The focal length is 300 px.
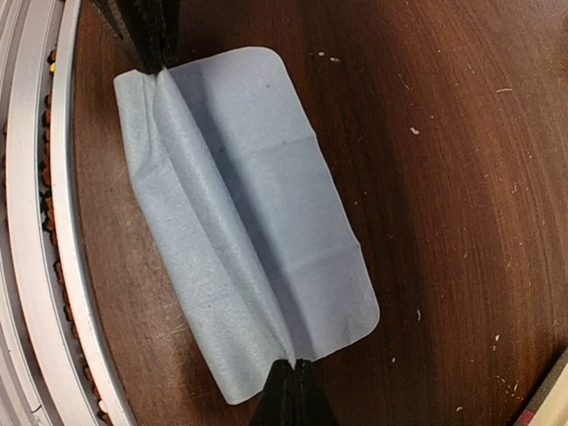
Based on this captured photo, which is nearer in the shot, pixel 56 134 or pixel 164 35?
pixel 164 35

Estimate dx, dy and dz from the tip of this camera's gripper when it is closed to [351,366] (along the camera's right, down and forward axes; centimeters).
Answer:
(2.6, 1.2, 2.3)

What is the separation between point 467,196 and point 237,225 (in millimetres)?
112

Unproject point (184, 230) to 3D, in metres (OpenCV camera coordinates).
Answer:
(-0.037, 0.007, 0.102)

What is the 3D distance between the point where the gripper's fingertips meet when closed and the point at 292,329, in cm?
2.2

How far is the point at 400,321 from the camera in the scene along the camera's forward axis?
0.121 meters

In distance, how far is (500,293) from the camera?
131 millimetres

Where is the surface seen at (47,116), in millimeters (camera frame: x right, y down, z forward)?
(-118, -46, 109)

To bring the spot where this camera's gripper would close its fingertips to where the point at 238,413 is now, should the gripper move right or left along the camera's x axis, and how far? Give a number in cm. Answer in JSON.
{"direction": "left", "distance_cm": 2.3}

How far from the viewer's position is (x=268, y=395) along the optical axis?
0.226ft

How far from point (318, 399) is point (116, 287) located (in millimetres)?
87

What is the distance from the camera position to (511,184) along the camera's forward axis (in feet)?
0.458

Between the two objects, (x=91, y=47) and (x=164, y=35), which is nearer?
(x=164, y=35)

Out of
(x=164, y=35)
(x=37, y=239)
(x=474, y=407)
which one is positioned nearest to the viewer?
(x=164, y=35)

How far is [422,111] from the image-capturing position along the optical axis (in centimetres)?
13.3

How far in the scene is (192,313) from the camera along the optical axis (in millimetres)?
101

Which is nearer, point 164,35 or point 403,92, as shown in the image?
point 164,35

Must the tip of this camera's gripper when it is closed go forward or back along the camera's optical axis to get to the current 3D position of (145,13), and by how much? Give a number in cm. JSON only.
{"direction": "back", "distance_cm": 2.6}

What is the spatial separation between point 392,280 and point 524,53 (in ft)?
0.677

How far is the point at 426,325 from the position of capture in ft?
0.402

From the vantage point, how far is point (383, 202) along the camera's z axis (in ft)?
0.409

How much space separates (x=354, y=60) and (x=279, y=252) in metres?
0.096

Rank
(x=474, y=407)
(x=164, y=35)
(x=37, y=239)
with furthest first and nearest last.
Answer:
(x=474, y=407) > (x=37, y=239) > (x=164, y=35)

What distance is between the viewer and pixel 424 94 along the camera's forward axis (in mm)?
135

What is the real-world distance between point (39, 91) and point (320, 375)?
0.188 metres

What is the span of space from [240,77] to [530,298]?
20.0 centimetres

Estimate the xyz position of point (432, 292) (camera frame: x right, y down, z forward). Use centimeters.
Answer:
(6.6, 3.7, 12.4)
